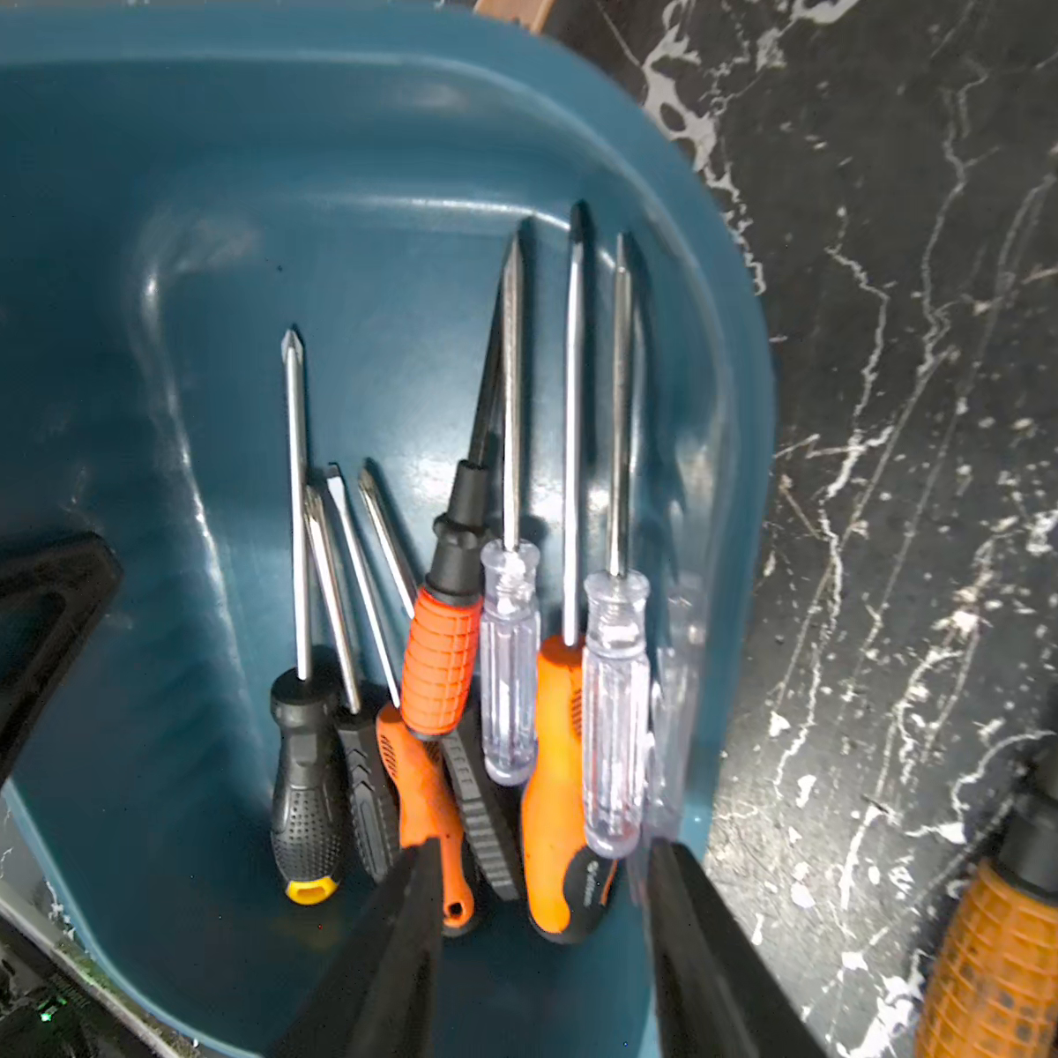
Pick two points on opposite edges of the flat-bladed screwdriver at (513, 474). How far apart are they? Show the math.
Actual span ≈ 13.6 cm
Endpoints: (506, 785), (519, 236)
Apparent span = √((519 - 506)² + (785 - 236)²) = 549 px
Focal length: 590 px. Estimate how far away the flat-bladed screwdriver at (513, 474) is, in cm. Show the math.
Distance from the camera = focal length · actual span / apparent span = 590 · 13.6 / 549 = 14.6 cm
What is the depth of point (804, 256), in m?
0.169
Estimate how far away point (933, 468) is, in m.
0.163
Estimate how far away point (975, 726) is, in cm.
16.8
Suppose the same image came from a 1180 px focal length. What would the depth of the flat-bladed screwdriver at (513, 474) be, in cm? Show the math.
Distance from the camera = focal length · actual span / apparent span = 1180 · 13.6 / 549 = 29.2 cm
